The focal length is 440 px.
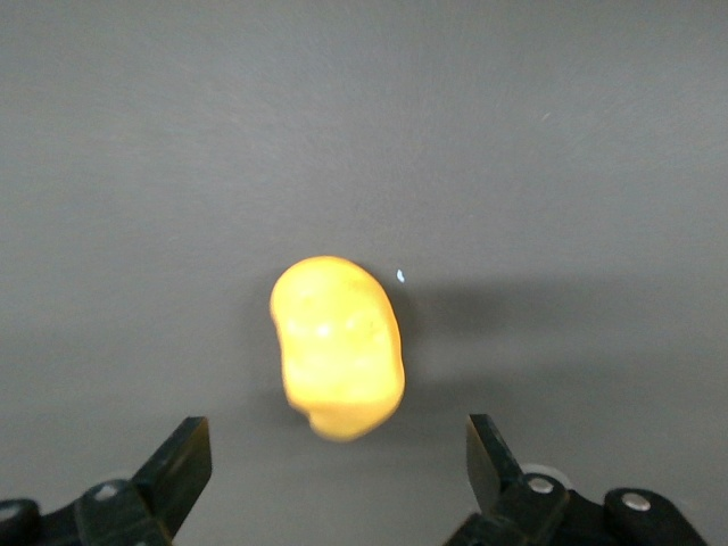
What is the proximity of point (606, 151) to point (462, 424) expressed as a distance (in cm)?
17.4

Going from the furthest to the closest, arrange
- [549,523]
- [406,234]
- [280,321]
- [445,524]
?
[445,524], [406,234], [280,321], [549,523]

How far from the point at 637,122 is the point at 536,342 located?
0.133m

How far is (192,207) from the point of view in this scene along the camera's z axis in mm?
241

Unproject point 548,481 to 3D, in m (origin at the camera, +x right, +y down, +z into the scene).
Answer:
(0.044, 0.049, 0.106)

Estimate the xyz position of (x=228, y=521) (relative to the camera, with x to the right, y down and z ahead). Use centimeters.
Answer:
(-8.4, 14.6, 26.3)

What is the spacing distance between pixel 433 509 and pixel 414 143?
0.214 metres

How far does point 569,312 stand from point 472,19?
0.168 meters

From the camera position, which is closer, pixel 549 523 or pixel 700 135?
pixel 549 523

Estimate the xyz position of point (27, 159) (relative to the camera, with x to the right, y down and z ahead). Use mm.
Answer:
(-184, -64, 236)

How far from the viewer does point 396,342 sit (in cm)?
22.3

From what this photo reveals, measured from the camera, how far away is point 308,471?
0.852 feet

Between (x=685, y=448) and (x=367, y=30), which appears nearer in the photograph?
(x=367, y=30)

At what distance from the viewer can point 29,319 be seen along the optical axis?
9.70 inches

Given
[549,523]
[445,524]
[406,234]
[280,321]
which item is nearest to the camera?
[549,523]

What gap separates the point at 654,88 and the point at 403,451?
24.6 cm

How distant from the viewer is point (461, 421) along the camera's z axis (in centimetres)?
25.8

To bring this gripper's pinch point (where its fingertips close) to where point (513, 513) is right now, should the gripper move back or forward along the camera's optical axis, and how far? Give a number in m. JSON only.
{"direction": "back", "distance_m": 0.069}

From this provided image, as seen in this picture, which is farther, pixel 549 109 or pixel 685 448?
pixel 685 448

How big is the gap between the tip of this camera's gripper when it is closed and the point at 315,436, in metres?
0.100

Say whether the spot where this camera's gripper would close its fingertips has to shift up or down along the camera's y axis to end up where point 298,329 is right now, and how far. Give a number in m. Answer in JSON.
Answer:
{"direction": "up", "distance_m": 0.037}

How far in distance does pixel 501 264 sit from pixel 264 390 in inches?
6.01

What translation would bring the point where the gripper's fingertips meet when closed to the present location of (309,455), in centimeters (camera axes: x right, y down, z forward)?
(-2.4, 4.2, 9.4)

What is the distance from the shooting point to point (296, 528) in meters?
0.264

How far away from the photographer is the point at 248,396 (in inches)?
9.99

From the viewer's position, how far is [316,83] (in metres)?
0.234

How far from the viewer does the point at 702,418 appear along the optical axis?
0.259 meters
